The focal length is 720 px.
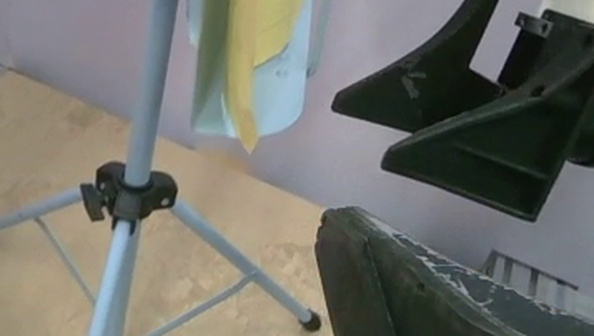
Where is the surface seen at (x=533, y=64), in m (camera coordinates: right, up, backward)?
(0.129, 0.060, -0.432)

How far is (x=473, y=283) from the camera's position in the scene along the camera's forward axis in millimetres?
109

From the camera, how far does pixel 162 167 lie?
929 millimetres

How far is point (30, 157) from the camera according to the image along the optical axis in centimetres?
87.4

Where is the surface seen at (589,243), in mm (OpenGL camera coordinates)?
(324, -83, -906)

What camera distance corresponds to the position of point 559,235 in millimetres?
915

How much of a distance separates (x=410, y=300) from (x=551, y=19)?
1.179ft

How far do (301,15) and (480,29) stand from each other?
0.210m

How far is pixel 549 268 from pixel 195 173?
441 millimetres

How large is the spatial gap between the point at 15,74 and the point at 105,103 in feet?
0.465

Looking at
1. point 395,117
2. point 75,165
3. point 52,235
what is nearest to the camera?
point 395,117

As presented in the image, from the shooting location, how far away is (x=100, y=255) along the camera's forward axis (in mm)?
787

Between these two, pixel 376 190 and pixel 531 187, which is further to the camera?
pixel 376 190

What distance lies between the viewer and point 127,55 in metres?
0.961

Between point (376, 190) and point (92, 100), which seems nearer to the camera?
point (376, 190)

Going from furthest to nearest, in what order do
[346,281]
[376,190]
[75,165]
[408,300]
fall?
1. [376,190]
2. [75,165]
3. [346,281]
4. [408,300]

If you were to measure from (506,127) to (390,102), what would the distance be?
4.31 inches

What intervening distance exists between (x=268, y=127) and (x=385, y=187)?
2.287 ft

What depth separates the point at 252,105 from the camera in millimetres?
254

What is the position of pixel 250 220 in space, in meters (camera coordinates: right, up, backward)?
(-0.061, -0.063, -0.895)

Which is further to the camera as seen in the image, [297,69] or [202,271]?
[202,271]

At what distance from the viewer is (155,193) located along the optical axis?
52.7 cm

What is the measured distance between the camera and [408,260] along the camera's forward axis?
0.116m
